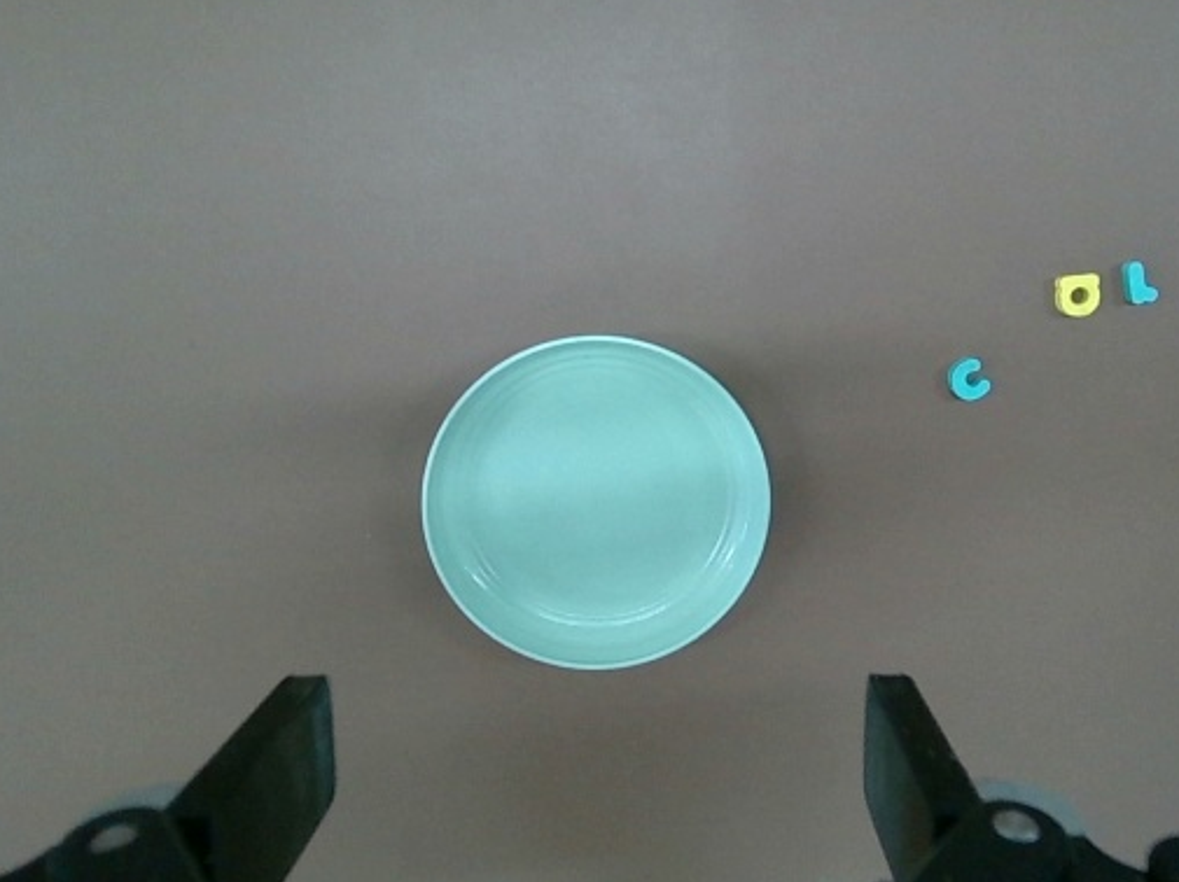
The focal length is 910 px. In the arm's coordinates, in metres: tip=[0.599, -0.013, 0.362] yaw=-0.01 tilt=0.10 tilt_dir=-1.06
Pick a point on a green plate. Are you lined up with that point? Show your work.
Green plate: pixel (596, 481)
Spot straight below the gripper: (610, 355)
Error right in the picture: about -0.010 m
Error up in the picture: about -0.076 m
Picture right, in the arm's axes = (cos(yaw), sin(yaw)) = (cos(-0.01), sin(-0.01)) = (1.000, -0.010)
Picture up, in the arm's axes = (-sin(yaw), cos(yaw)) = (0.010, 1.000)
Move = error right * picture right + error up * picture up = -0.010 * (1.000, -0.010) + (-0.076) * (0.010, 1.000) = (-0.011, -0.076) m
Goal = tip + move = (0.599, -0.013) + (-0.011, -0.076) = (0.588, -0.089) m
Distance to move = sqrt((-0.011)^2 + (-0.076)^2) = 0.077 m
Lined up (within 0.02 m)? 0.077 >= 0.02, so no
